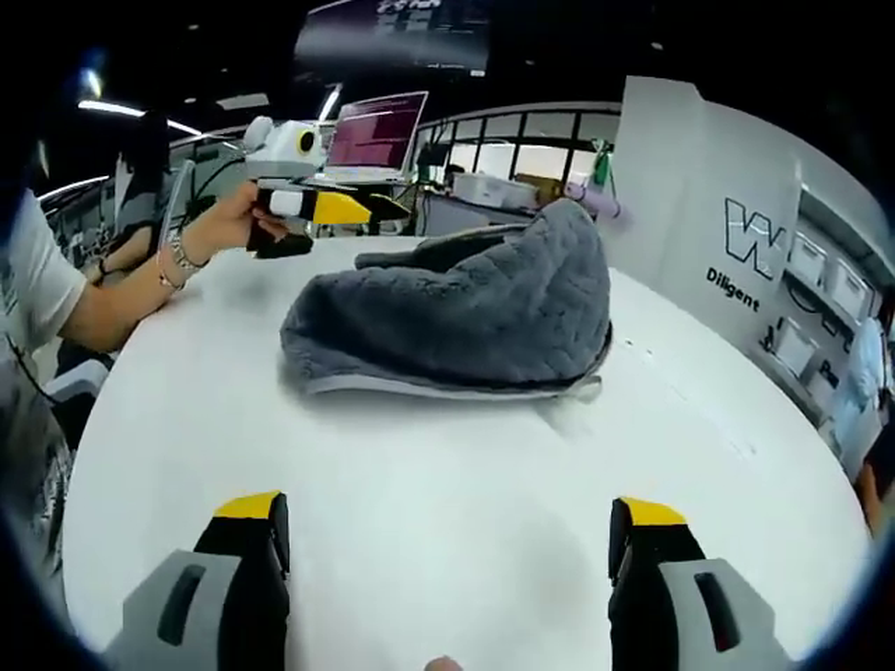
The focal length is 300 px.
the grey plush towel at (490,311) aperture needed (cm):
10
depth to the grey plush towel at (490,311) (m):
0.18
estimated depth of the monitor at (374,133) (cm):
59
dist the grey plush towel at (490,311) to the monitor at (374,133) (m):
0.73
